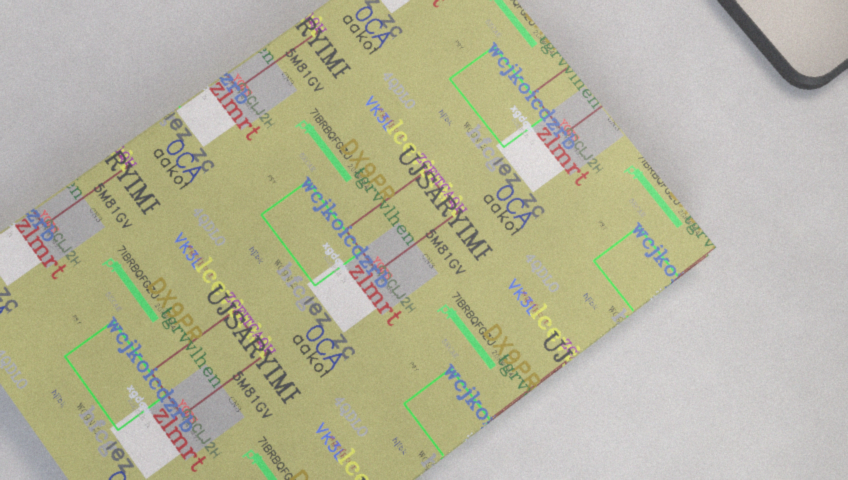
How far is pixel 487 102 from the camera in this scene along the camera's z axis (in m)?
0.486

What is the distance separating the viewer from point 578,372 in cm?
48.2

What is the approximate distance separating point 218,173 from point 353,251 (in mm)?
47

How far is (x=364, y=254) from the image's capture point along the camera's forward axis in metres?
0.475

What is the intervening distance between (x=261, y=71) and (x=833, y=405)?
0.198 meters

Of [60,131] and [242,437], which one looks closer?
[242,437]

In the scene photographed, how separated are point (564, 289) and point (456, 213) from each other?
0.039 metres

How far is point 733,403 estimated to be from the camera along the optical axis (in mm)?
481

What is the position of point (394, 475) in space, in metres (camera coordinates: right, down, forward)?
(-0.008, 0.067, 0.462)

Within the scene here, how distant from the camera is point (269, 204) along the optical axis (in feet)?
1.568

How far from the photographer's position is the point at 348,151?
1.581 feet

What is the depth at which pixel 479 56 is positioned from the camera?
48.9 cm

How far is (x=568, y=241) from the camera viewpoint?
477 millimetres

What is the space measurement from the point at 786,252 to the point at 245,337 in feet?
0.541

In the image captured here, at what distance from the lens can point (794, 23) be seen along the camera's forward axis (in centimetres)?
49.8

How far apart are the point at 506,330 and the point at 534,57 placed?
84 millimetres

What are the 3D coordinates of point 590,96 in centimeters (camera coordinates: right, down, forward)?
(5.0, -4.3, 48.7)

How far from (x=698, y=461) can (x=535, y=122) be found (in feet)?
0.365

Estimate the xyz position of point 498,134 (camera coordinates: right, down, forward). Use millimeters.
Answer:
(22, -32, 484)
